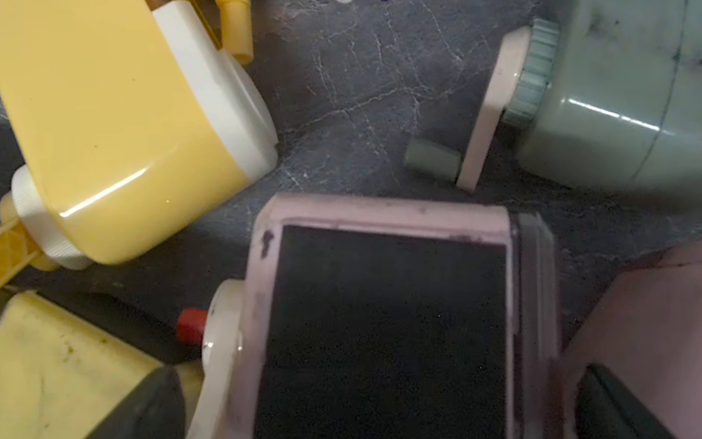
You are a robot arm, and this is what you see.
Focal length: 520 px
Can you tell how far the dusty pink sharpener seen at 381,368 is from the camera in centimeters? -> 9.5 centimeters
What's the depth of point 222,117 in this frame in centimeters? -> 14.8 centimeters
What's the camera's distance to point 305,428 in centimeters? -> 9.6 centimeters
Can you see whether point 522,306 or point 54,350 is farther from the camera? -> point 54,350
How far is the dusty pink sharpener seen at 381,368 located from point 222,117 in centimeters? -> 8.5 centimeters
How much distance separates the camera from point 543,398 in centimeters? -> 9.4 centimeters
